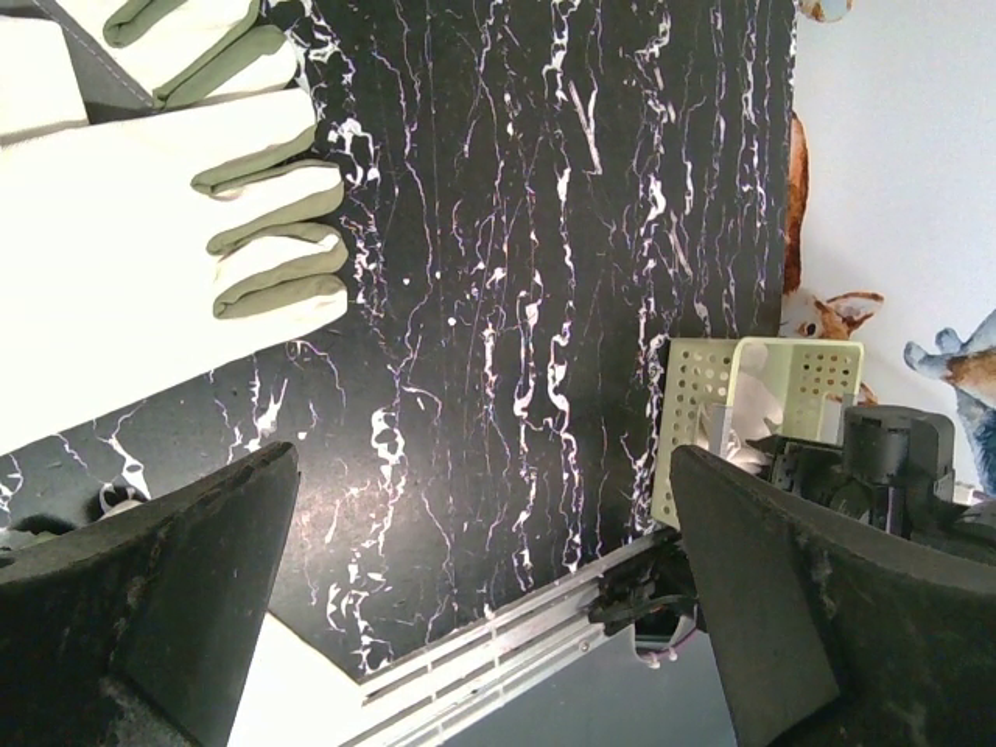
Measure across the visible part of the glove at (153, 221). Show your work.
Real span ≈ 13.4 cm
Opposite edges: (135, 120), (183, 381)
Span in the image = √((183 - 135)² + (381 - 120)²) = 265 px
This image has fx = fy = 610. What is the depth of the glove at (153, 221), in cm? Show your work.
Depth = focal length × real span / span in the image = 610 × 13.4 / 265 = 30.8 cm
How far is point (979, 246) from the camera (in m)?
0.655
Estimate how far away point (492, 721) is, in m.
0.547
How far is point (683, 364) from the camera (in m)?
0.612
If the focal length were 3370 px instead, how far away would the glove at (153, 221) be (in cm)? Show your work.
Depth = focal length × real span / span in the image = 3370 × 13.4 / 265 = 170.4 cm
